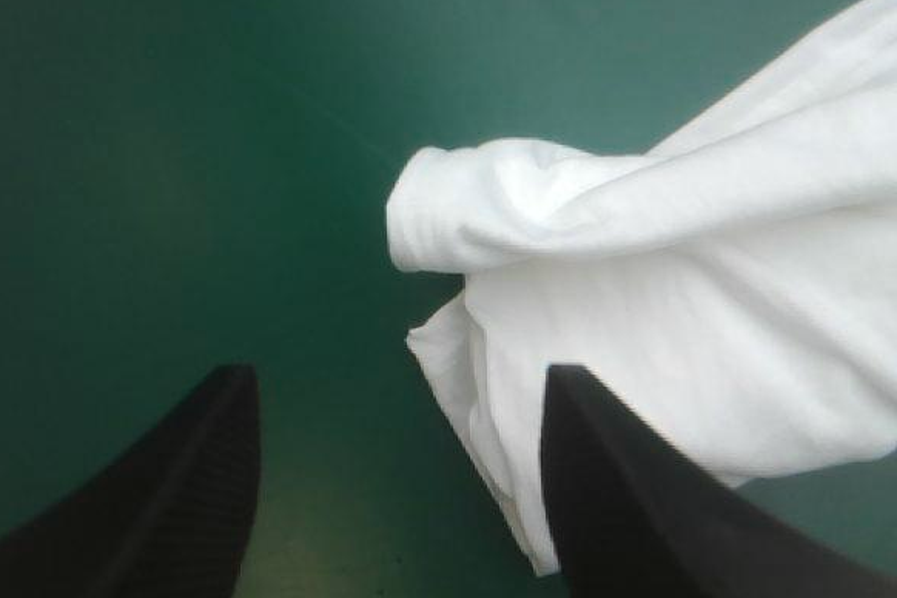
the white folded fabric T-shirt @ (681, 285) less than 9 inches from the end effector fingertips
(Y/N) Y
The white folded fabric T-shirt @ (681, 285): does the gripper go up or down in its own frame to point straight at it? down
